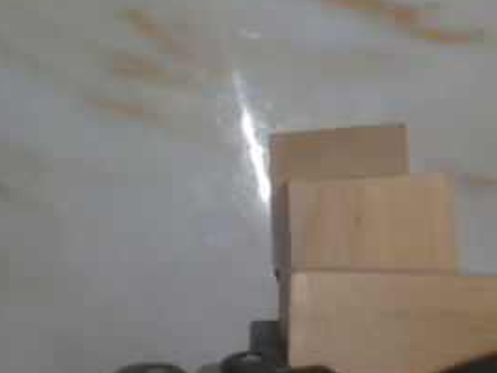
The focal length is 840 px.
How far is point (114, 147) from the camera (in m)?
0.35
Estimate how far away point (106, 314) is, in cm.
33.7
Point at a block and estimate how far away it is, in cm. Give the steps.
Location: (366, 221)
Opposite edges: (282, 222), (453, 222)
Apparent span = 453 − 282 = 171 px
Physical span ≈ 4.9 cm
Depth = focal length × physical span / apparent span = 840 × 4.9 / 171 = 24.1 cm
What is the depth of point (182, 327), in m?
0.34
